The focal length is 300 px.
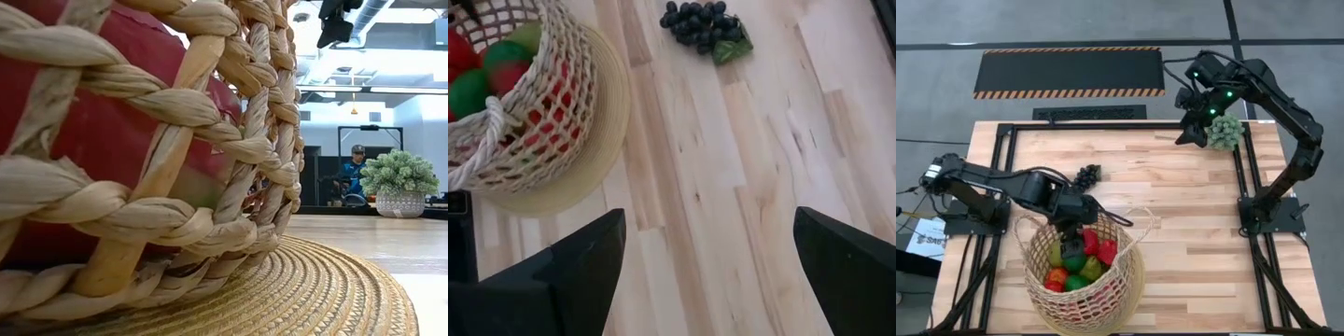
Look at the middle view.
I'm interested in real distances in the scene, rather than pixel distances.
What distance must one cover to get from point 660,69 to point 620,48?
87 millimetres

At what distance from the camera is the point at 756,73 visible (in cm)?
43.9

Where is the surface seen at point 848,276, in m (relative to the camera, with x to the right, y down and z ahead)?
(0.044, 0.027, 0.074)

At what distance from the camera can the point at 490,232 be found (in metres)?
0.548

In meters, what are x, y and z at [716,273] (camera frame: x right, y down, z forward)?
(0.062, 0.147, 0.417)

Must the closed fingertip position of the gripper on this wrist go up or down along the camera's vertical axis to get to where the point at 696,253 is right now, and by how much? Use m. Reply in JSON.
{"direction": "down", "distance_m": 0.102}

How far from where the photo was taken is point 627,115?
49.3cm

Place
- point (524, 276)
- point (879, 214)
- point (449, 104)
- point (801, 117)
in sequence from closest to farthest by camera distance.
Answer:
point (524, 276) → point (879, 214) → point (801, 117) → point (449, 104)

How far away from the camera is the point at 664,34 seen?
0.495 meters

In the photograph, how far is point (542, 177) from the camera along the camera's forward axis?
444 millimetres

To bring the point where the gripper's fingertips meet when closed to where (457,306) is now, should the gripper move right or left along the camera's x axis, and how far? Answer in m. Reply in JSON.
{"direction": "left", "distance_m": 0.041}

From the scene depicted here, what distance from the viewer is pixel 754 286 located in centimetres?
39.9

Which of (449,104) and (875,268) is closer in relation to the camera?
(875,268)

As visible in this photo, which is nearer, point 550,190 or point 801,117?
point 801,117

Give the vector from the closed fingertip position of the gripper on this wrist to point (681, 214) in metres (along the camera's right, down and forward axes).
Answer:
(0.001, 0.050, 0.335)

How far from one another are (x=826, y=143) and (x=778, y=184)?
83mm

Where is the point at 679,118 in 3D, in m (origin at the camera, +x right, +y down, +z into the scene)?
(0.011, -0.075, 0.467)

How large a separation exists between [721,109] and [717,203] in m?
0.138

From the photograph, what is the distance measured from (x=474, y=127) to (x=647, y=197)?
0.238m

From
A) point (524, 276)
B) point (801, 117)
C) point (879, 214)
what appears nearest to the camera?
point (524, 276)

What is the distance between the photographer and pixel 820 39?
0.416m

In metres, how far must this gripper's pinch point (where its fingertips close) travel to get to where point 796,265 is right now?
0.333

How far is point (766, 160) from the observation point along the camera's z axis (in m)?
0.417

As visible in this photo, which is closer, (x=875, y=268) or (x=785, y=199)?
(x=875, y=268)

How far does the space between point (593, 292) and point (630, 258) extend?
15.57 inches

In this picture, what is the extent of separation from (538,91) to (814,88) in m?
0.352

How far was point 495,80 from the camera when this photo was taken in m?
0.453
